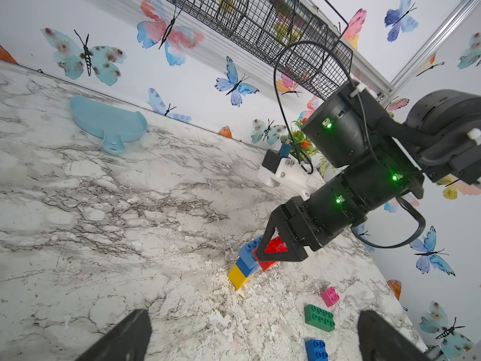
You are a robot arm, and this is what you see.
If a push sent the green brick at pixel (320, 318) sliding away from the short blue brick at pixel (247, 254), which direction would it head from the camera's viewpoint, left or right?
Right
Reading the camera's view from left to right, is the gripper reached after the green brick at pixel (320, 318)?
No
